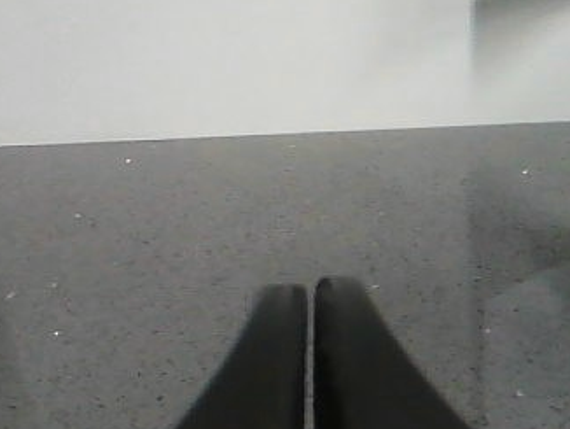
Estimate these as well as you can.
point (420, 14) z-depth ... 67 cm
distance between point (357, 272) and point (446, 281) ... 5 cm
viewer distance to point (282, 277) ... 45 cm
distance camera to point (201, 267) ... 47 cm
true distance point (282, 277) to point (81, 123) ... 31 cm
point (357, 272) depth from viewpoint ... 45 cm
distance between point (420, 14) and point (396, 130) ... 9 cm
